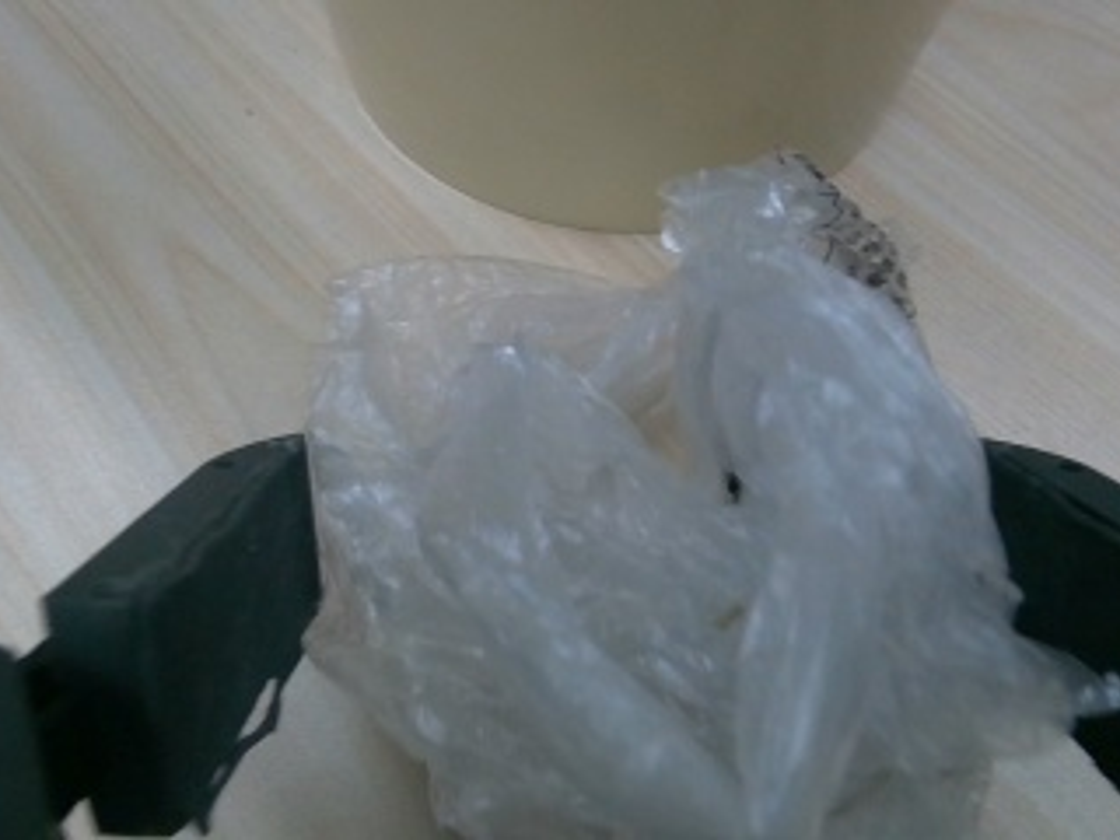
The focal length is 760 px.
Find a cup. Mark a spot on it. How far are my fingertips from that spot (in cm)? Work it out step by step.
Where the fingertips would meet: pixel (622, 463), depth: about 11.2 cm
Cup: pixel (554, 99), depth: about 12.9 cm
Forward = object depth - fingertip depth = 12.9 - 11.2 = 1.7 cm
Right of the fingertips: about -1.0 cm
Down from the fingertips: about -6.1 cm
Total distance = sqrt(forward^2 + right^2 + down^2) = sqrt(1.7^2 + (-1.0)^2 + (-6.1)^2) = 6.4 cm
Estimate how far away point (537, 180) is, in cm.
14.6
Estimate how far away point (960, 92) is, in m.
0.18
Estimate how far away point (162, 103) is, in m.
0.16
